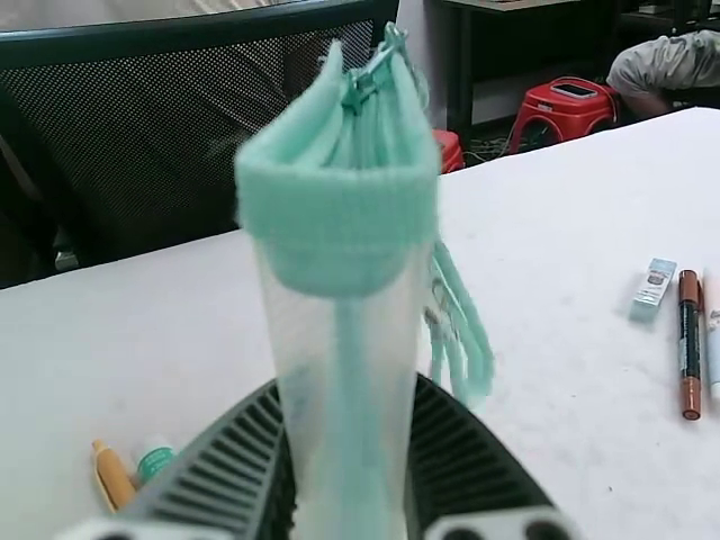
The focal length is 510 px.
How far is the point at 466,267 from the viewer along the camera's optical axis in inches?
15.26

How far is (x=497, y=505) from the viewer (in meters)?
0.083

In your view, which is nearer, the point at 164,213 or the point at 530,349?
the point at 530,349

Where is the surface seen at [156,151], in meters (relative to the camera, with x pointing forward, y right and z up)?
(0.619, -0.248, 0.149)

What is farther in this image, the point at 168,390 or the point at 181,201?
the point at 181,201

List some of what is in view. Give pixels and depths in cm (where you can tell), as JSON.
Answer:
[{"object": "pouch", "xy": [339, 327]}, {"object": "white table", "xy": [564, 225], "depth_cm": 40.7}, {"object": "brown marker", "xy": [689, 356], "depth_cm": 28.9}]

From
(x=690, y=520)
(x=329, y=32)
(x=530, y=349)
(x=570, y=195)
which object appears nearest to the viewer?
(x=690, y=520)

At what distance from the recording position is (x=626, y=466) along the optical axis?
9.65 inches

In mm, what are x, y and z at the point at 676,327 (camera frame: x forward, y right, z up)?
(311, 192, -33)

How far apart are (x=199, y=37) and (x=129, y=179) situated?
7.87 inches

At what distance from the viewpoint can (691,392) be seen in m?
0.269

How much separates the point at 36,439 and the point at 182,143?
0.405 meters

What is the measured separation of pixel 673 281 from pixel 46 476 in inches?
16.10

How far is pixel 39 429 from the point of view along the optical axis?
32.0cm

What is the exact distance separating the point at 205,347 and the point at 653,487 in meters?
0.276

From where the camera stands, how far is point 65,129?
1.879ft

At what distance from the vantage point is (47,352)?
0.377m

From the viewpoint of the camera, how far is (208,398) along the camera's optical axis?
1.040ft
